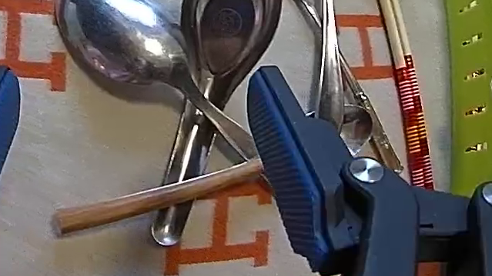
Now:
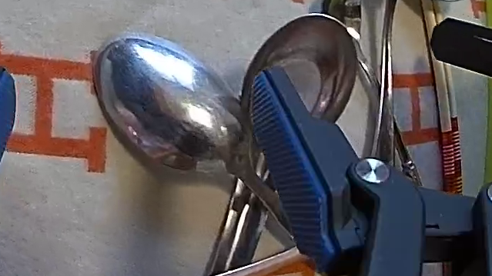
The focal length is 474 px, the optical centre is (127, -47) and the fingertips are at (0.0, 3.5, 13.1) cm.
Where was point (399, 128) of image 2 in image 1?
[347, 61]
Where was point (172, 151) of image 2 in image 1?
[133, 78]
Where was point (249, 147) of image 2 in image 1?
[191, 65]
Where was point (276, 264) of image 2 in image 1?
[228, 178]
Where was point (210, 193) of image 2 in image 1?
[161, 111]
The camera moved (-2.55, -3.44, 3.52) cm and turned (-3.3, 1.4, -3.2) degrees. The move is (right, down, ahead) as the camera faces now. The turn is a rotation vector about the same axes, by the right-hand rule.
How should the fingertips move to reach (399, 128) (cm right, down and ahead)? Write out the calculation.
In image 1: (347, 61)
Lens distortion: too large to triangulate
Depth by eye ≈ 18.8 cm
Right of the camera ≈ 13.0 cm
Down from the camera ≈ 8.3 cm
Offset = (right, down, depth) - fingertips = (13.0, 8.3, 18.8) - (0.0, 3.5, 13.1) = (13.0, 4.8, 5.7) cm
If I closed now, would that point be between the fingertips? no
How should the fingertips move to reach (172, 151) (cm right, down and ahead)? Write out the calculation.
In image 1: (133, 78)
Lens distortion: too large to triangulate
Depth by eye ≈ 15.9 cm
Right of the camera ≈ 1.6 cm
Down from the camera ≈ 7.1 cm
Offset = (right, down, depth) - fingertips = (1.6, 7.1, 15.9) - (0.0, 3.5, 13.1) = (1.6, 3.6, 2.8) cm
If I closed now, would that point be between the fingertips? no
